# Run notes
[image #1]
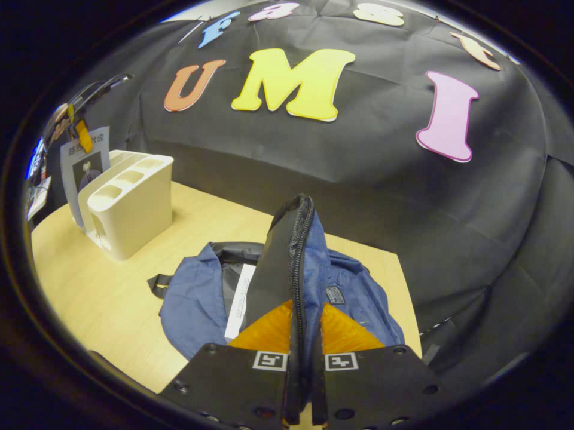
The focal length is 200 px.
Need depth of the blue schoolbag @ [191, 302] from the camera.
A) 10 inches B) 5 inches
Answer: A) 10 inches
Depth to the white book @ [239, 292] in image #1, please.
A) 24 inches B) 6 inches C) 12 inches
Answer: C) 12 inches
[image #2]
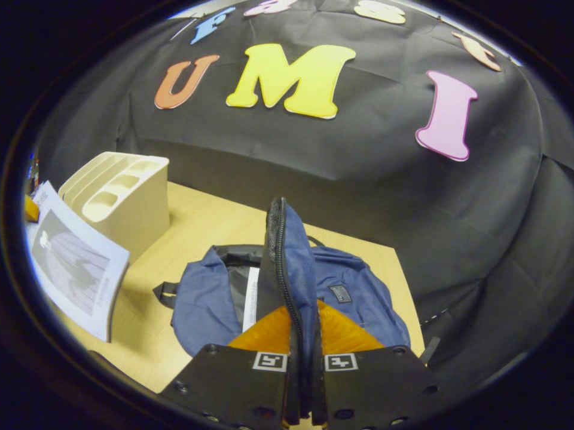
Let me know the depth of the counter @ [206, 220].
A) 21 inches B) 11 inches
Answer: A) 21 inches
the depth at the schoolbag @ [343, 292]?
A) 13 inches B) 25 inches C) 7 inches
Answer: A) 13 inches
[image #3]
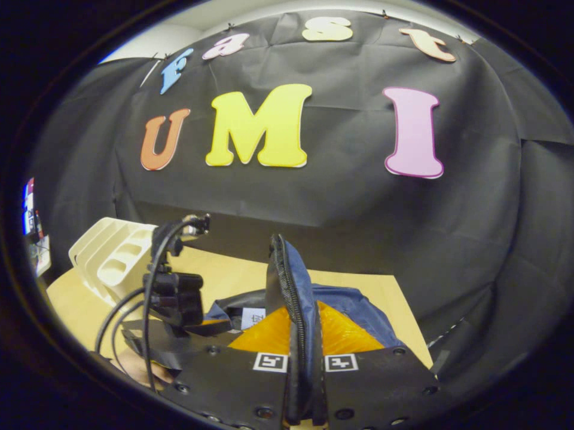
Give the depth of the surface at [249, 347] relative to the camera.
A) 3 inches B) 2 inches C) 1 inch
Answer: A) 3 inches
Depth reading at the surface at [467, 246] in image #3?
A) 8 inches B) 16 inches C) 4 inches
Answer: B) 16 inches
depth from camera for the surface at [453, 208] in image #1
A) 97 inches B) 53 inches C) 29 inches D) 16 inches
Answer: D) 16 inches
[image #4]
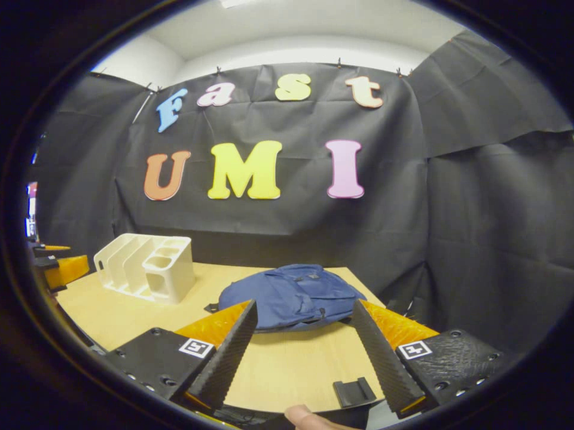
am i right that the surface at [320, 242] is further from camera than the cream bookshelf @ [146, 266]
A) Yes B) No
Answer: A) Yes
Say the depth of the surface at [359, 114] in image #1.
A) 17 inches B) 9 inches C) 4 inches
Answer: A) 17 inches
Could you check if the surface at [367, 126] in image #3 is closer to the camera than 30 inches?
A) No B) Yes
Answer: B) Yes
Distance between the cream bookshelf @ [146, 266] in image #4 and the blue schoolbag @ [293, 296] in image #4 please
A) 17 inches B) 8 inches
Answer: A) 17 inches
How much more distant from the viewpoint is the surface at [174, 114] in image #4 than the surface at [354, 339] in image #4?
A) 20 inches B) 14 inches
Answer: A) 20 inches
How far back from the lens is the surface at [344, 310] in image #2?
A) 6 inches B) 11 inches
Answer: B) 11 inches
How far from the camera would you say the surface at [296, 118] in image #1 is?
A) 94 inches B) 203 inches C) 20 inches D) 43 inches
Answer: C) 20 inches
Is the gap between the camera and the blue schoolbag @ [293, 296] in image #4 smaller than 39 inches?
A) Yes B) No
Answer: A) Yes
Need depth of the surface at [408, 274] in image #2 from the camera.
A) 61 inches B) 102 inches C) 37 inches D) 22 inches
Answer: D) 22 inches
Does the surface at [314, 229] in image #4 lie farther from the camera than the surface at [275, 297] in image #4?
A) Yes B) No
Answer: A) Yes
